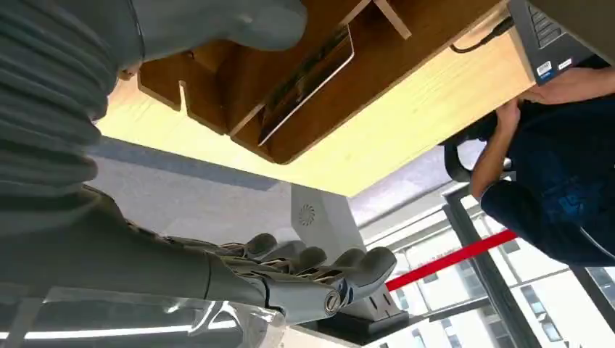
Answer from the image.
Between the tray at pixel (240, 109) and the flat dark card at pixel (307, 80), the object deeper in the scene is the tray.
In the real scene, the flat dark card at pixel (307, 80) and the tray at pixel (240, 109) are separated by 2 inches, point to point.
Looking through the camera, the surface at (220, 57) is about 8 inches away.
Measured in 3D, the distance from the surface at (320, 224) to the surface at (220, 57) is 47 inches.
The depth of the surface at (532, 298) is 104 inches.
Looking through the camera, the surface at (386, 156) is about 21 inches away.
